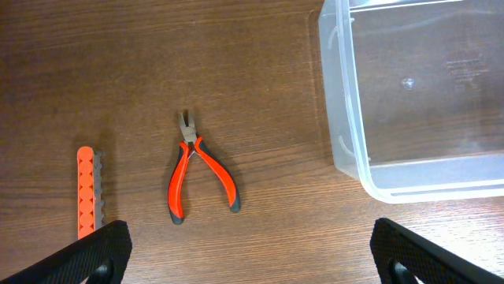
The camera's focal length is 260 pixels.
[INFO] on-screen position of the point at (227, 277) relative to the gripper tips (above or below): below
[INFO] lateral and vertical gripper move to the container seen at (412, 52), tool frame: 0.165 m to the right, 0.040 m up
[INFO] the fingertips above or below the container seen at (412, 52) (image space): below
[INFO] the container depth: 0.262 m
